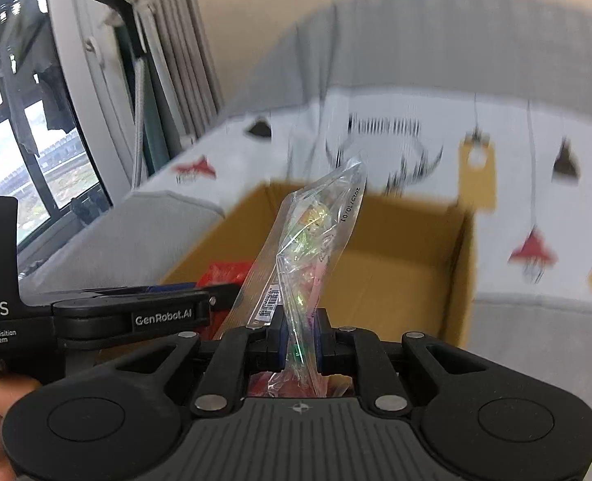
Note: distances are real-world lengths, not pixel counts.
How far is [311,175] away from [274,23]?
577mm

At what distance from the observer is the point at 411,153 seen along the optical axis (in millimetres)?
442

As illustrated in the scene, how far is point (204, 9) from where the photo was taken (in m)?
0.790

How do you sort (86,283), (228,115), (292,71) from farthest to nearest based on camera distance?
(228,115) > (292,71) > (86,283)

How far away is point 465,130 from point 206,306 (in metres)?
0.451

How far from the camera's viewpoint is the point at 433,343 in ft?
0.265

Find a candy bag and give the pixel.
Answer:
(304, 262)

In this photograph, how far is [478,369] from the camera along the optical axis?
6.5cm

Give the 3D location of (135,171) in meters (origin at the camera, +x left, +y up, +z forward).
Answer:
(0.423, 0.183, 0.717)

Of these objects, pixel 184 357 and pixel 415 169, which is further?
pixel 415 169

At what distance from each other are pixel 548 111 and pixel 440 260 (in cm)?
33.9

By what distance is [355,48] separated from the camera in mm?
493

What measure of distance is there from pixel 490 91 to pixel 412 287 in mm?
356

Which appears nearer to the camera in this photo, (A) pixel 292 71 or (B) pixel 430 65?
(B) pixel 430 65

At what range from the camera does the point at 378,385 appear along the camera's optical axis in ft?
0.207

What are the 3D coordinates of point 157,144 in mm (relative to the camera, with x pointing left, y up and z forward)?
(410, 283, 810)

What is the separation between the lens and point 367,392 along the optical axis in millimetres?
60

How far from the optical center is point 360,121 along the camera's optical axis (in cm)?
48.1
